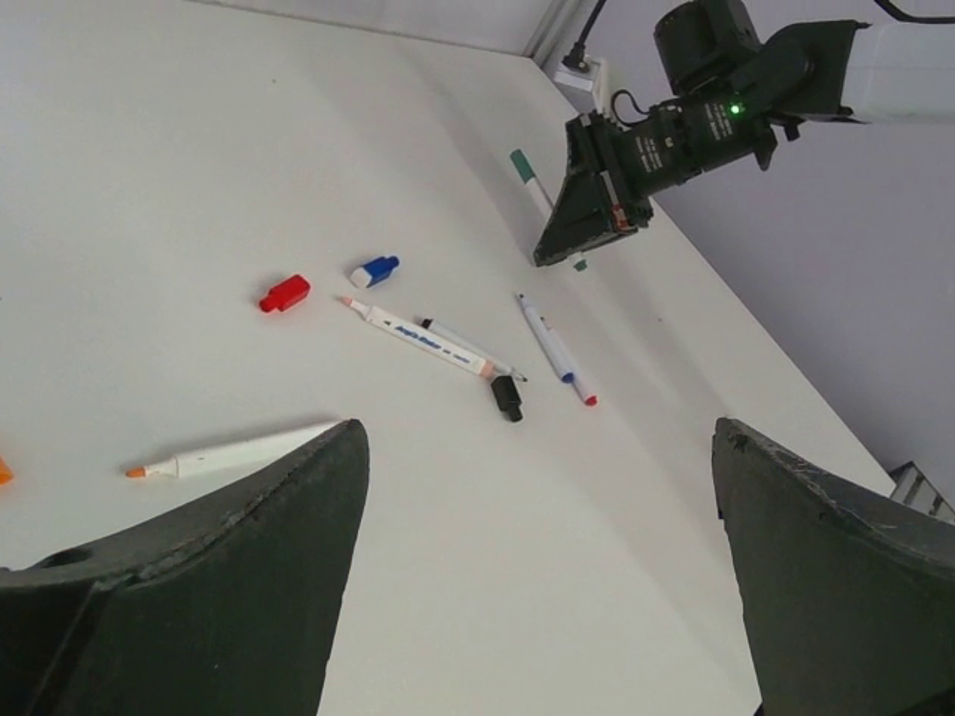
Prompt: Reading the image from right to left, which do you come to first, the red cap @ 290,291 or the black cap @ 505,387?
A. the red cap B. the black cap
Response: B

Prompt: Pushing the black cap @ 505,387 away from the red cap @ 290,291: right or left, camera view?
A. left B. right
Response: B

